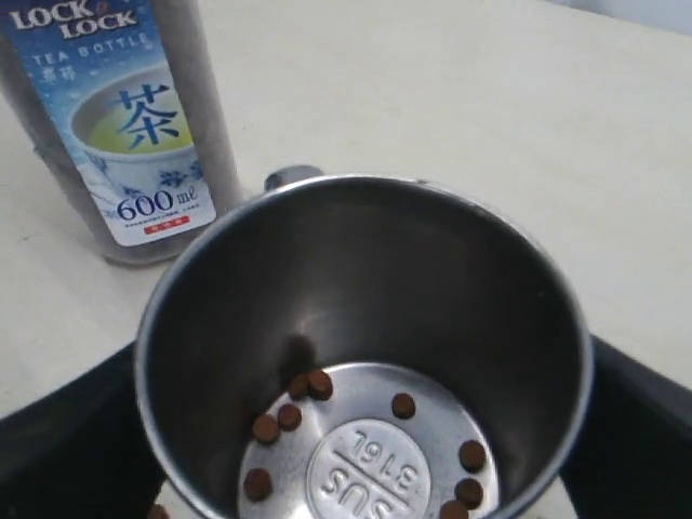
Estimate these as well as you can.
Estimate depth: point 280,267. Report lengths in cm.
I'd say 12 centimetres.
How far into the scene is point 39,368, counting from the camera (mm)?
188 millimetres.
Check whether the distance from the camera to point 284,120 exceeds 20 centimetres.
yep
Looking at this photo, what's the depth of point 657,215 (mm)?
Roughly 230 millimetres from the viewpoint.
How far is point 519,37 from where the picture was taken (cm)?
About 36 centimetres from the camera.
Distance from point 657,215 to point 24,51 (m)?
Roughly 0.24 metres.
